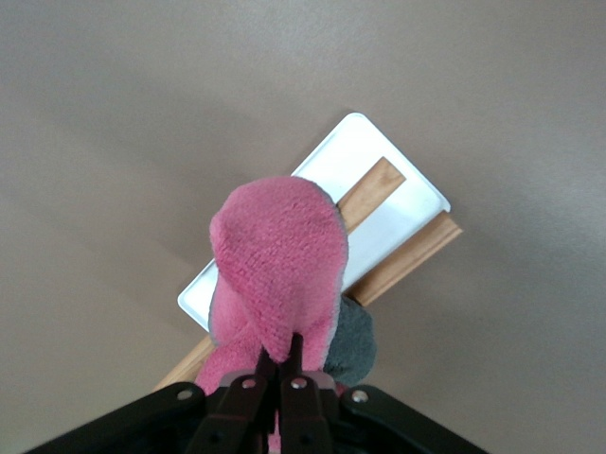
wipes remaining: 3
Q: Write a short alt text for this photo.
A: A black gripper holds a fluffy pink and grey cloth above a white flat object and pieces of wood.
Q: I'd like to know the distance between the surface at x=103, y=123 and the cloth near x=281, y=255. A rough figure will do.
A: 10 in
Q: From this vantage point, how far off is the cloth near x=281, y=255? A rough figure will do.
A: Looks like 6 in.
Q: Checking: how far is the surface at x=151, y=233 from my camera right now? A rough figure will do.
A: Somewhere near 13 in.
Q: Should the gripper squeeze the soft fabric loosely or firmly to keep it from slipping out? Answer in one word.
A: Firmly
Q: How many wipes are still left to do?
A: There are 3 wipes left to do.
Q: Report the point-to-point distance between the surface at x=151, y=233 and the surface at x=66, y=341. A rough figure will do.
A: I get 7 in.
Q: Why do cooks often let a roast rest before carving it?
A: Resting helps the meat hold on to its juices when it is cut.
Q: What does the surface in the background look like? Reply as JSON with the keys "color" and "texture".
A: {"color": "greyish beige", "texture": "smooth"}
